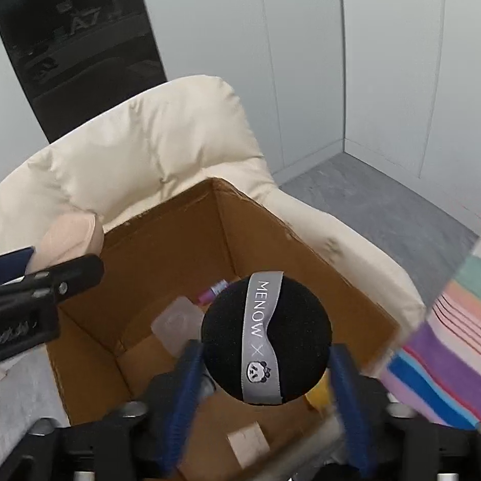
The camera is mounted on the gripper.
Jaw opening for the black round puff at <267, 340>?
~5.0 cm.
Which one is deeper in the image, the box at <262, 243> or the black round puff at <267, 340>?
The box.
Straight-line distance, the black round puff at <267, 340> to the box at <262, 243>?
~27.6 cm.
